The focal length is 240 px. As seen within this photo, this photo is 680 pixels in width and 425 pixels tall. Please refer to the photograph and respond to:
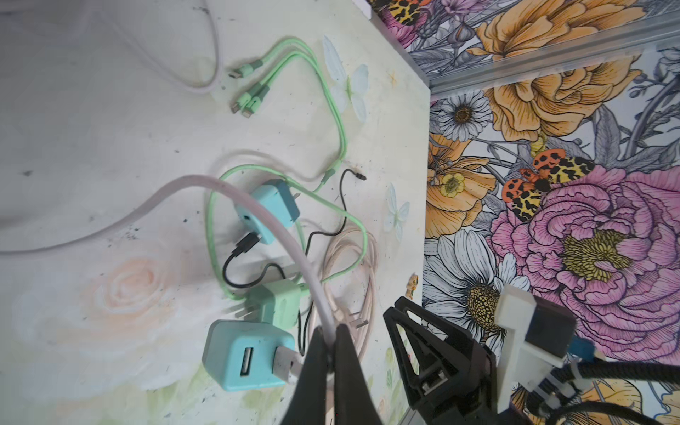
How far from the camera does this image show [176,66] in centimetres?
17.4

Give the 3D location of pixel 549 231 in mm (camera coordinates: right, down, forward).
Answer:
(460, 54, 503)

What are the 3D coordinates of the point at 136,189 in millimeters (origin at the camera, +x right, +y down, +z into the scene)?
(-130, -9, 159)

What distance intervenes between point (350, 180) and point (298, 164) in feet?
0.33

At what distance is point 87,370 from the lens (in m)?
0.14

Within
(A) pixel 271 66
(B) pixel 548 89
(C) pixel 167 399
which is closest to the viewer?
(C) pixel 167 399

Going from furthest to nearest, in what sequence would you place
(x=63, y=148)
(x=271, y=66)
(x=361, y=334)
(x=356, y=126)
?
(x=361, y=334)
(x=356, y=126)
(x=271, y=66)
(x=63, y=148)

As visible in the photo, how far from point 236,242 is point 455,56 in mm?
586

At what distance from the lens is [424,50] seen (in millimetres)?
514

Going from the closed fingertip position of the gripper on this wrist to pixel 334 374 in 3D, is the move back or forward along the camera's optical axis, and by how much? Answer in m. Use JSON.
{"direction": "back", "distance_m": 0.022}

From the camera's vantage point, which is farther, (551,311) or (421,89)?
(421,89)

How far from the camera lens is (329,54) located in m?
0.30

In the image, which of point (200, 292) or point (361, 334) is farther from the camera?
point (361, 334)

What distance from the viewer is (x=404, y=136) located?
48.2cm

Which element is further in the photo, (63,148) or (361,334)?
(361,334)

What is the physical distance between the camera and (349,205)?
1.126ft

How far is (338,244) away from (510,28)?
0.49 meters

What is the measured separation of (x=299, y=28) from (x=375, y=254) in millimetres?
304

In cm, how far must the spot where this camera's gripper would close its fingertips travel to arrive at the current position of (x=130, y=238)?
14.9

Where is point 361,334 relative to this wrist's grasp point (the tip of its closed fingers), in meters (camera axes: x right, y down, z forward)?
(0.048, 0.140, 0.281)

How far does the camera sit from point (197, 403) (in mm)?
194

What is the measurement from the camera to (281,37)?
9.62 inches

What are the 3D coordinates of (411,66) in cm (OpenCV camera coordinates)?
(17.6, -28.3, 52.4)

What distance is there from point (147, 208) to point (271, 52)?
171mm

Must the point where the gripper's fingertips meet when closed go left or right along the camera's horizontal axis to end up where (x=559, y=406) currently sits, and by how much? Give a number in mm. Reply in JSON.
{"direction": "right", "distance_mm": 184}

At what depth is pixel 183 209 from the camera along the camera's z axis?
181 millimetres
